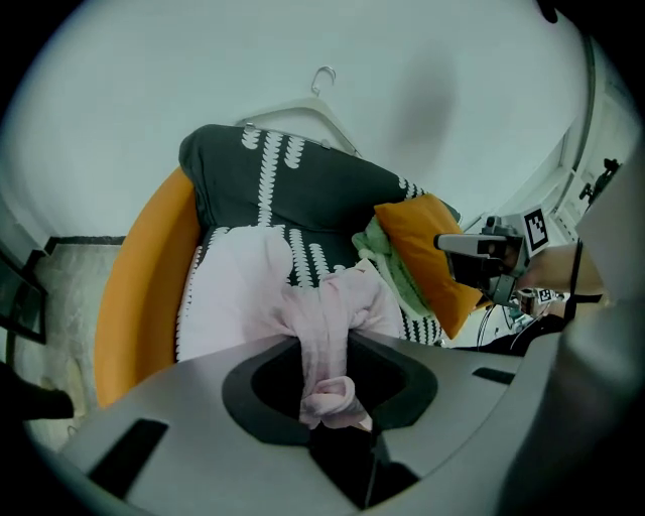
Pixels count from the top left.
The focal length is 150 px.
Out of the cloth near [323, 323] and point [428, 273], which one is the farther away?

point [428, 273]

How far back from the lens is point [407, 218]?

48.3 centimeters

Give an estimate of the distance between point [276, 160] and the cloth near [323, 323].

45.3 centimeters

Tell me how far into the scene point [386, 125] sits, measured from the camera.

37.9 centimeters

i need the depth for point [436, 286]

41.8 centimeters

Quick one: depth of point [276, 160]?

38.7 centimeters

